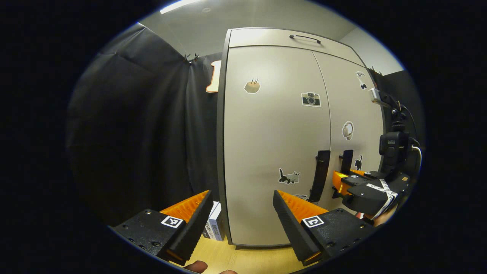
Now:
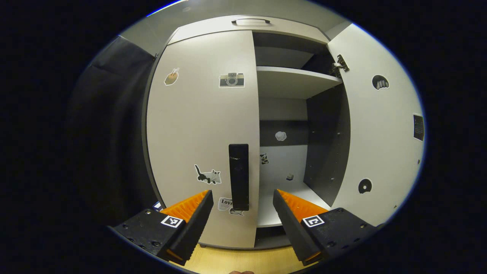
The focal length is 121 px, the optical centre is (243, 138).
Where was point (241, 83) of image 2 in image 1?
[318, 103]
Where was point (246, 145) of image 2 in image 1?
[329, 151]
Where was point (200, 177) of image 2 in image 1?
[281, 179]
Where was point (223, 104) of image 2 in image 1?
[307, 119]
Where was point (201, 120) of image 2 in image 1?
[289, 131]
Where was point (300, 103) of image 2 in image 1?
hidden
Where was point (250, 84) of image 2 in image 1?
[324, 105]
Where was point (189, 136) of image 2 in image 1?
[277, 144]
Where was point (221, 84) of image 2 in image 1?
[304, 102]
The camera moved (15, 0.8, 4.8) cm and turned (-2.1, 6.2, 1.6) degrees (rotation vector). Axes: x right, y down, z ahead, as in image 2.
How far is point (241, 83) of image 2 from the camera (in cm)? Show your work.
In image 1: (318, 103)
Lens distortion: too large to triangulate
Estimated depth ≈ 20.3 cm
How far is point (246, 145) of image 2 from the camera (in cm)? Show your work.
In image 1: (329, 151)
Lens distortion: too large to triangulate
Estimated depth ≈ 17.8 cm
